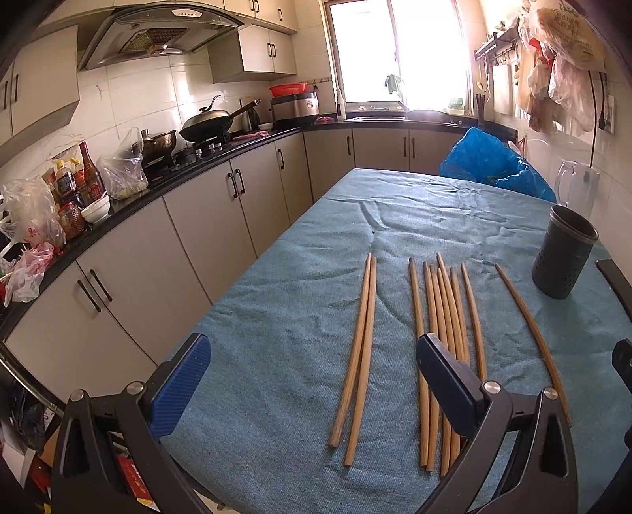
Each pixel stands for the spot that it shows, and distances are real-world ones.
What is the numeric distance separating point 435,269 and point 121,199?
0.992 metres

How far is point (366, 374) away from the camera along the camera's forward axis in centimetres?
18.3

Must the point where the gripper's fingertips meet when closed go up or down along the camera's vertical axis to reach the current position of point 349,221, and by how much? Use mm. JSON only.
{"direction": "up", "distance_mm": 106}

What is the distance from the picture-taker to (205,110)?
3.467 ft

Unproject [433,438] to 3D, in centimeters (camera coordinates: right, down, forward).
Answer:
(8.7, 12.6, 12.7)

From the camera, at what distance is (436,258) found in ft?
0.965

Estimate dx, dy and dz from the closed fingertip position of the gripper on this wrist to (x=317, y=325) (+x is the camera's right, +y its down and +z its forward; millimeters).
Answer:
(4, 25, 104)

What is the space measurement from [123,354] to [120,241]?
403 mm

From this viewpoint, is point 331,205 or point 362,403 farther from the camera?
point 331,205

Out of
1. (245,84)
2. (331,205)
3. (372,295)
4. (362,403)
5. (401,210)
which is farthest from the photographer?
(245,84)

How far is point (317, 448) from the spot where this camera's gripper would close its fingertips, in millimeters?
98

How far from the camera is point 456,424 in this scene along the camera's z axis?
0.201 feet

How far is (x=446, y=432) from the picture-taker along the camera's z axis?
0.127 metres

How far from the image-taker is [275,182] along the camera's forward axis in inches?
53.59

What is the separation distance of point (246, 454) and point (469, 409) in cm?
15.8

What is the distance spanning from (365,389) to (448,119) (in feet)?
5.674

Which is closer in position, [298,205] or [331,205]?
[331,205]

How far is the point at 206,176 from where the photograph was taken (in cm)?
89.7

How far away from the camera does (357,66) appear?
1.556m

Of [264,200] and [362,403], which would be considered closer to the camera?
[362,403]

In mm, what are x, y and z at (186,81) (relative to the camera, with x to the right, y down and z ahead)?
(-833, -1197, 1080)

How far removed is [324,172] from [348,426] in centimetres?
170.2

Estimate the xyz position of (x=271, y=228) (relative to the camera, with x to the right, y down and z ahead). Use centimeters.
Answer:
(-24.8, -21.3, 141.6)

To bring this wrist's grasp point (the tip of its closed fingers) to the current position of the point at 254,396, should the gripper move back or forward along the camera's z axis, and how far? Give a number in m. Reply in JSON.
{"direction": "forward", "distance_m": 0.047}

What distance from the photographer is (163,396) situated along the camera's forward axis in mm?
64

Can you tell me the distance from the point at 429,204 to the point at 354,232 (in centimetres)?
18.7

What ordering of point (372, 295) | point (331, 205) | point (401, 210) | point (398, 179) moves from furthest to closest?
1. point (398, 179)
2. point (331, 205)
3. point (401, 210)
4. point (372, 295)
